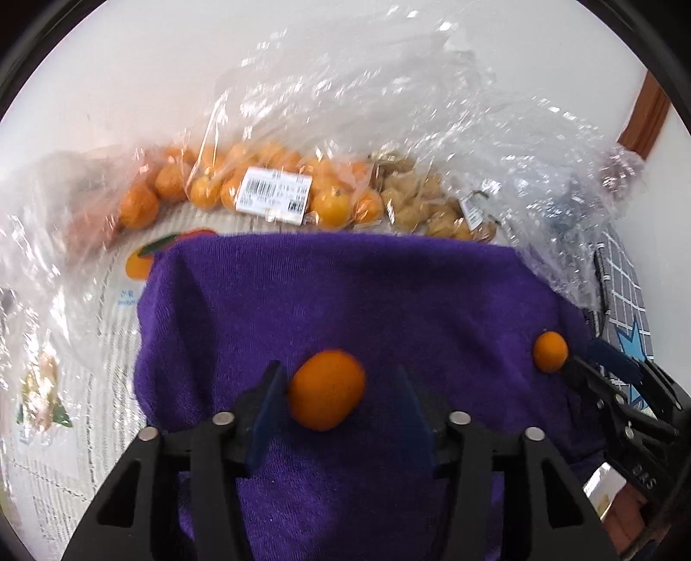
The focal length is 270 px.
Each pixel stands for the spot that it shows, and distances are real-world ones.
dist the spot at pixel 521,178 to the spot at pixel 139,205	34 cm
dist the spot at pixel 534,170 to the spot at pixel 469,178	8 cm
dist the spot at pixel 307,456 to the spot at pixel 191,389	7 cm
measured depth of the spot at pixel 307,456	12 cm
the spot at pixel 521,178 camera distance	19 cm
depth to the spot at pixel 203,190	19 cm
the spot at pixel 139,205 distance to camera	17 cm
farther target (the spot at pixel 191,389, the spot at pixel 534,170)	the spot at pixel 534,170
